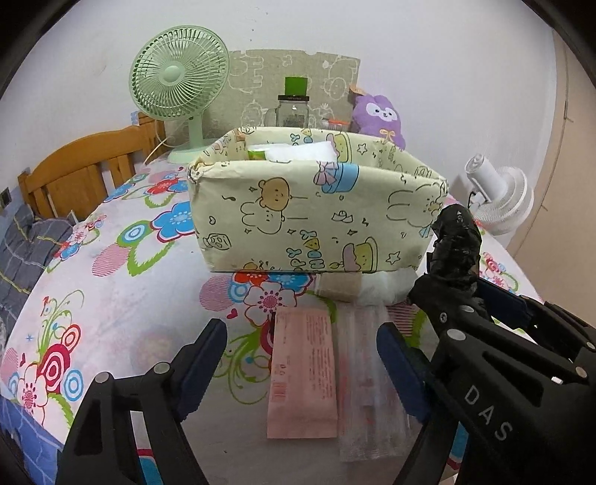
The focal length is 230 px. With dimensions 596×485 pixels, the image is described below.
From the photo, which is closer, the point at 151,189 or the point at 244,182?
the point at 244,182

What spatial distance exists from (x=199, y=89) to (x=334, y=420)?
516 millimetres

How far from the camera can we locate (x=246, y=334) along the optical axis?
0.153 m

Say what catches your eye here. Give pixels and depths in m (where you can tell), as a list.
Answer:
- tan band (358, 287)
- clear plastic sleeve (367, 388)
- pink packet (303, 377): 0.128 m

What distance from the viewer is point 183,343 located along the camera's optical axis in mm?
141

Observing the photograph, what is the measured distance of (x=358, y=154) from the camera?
0.861 ft

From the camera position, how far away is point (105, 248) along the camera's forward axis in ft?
0.687

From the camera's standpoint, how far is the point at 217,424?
10.4 cm

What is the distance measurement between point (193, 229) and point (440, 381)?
0.869 feet

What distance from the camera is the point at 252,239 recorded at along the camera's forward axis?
16.7 centimetres

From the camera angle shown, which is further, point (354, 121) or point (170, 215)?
point (354, 121)

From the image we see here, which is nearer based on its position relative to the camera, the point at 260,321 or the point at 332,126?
the point at 260,321

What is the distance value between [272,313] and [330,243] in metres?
0.069

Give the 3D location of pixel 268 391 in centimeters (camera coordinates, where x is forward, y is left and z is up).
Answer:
(12.4, 2.0, -8.0)

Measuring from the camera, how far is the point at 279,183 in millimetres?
136

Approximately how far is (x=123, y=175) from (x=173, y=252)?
62.9 centimetres

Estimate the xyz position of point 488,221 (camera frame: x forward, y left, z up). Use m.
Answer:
(0.555, -0.616, 0.127)

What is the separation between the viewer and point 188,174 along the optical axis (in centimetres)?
12.6
